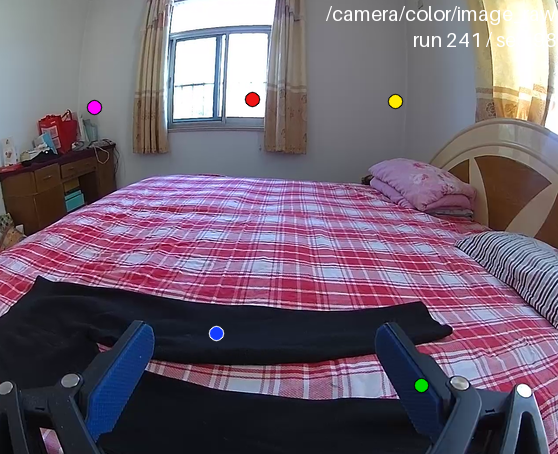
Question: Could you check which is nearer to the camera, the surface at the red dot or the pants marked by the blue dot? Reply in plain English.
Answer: Depth-wise, of the surface at the red dot and the pants marked by the blue dot, the nearer is the pants marked by the blue dot.

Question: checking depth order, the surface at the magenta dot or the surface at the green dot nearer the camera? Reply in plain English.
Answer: Between the surface at the magenta dot and the surface at the green dot, the lens is nearest to the surface at the green dot.

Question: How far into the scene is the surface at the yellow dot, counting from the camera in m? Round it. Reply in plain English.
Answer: The scene depth at the surface at the yellow dot is 2.0 m.

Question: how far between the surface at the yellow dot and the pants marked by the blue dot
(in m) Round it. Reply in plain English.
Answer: The real-world distance between the surface at the yellow dot and the pants marked by the blue dot is approximately 2.4 m.

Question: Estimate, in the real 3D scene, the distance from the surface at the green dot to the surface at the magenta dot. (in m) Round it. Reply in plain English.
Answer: The Euclidean distance from the surface at the green dot to the surface at the magenta dot measures 3.1 m.

